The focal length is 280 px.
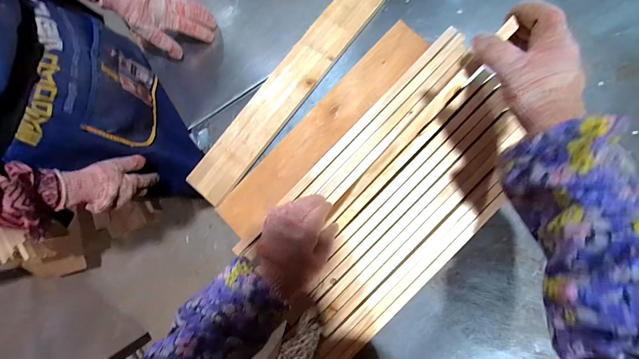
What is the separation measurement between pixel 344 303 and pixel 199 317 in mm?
207

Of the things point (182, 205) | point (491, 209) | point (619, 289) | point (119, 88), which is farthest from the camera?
point (182, 205)

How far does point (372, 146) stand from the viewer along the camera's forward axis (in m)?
0.445

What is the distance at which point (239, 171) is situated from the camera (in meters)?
0.509

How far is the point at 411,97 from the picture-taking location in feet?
1.459

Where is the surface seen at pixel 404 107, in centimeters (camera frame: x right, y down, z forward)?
(13.3, -11.3, 44.4)

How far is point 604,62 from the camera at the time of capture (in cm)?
50.1

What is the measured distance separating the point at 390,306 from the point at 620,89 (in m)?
0.552

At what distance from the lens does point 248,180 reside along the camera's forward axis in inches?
20.25

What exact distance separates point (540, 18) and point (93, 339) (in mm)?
1816

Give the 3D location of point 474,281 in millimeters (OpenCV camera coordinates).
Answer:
(271, 179, 496)

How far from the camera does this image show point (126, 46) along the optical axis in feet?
1.697

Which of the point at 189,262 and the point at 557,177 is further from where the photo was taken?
the point at 189,262

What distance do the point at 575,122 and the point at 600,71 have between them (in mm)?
385

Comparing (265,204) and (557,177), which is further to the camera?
(265,204)

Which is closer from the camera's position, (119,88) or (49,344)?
(119,88)

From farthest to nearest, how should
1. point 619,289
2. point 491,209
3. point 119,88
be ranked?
1. point 119,88
2. point 491,209
3. point 619,289

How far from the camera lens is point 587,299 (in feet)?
0.819

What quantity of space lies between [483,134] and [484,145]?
17 mm

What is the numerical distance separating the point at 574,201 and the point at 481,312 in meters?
0.311

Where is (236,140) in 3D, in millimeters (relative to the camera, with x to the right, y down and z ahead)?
(-150, -71, 513)

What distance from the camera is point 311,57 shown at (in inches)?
20.37

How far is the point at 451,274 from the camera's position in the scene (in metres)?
0.502
